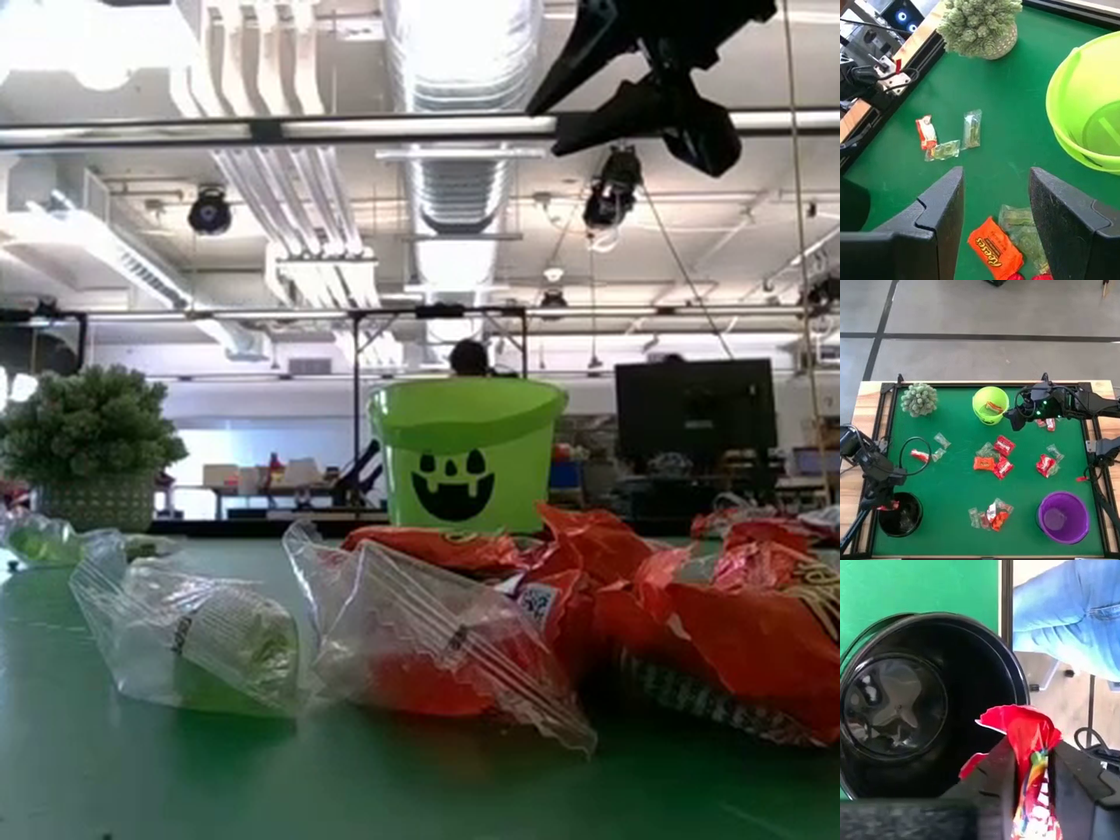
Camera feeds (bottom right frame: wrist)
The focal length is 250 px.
farther target (the red-wrapped candy at column 1022, row 735, the black basket at column 891, row 708) - the black basket
more remote of point column 1013, row 663 and point column 854, row 722 - point column 854, row 722
the black basket at column 891, row 708 ↔ the red-wrapped candy at column 1022, row 735 distance - 20.6 cm
point column 1053, row 766 distance to camera - 8.6 cm
